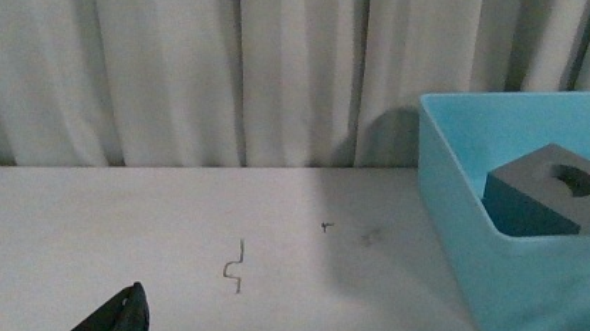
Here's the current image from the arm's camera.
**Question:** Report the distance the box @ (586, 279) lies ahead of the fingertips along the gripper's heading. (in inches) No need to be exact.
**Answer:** About 9 in along the axis.

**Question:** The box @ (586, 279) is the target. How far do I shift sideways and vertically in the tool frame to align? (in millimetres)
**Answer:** Move the gripper 179 mm to the right and 190 mm down.

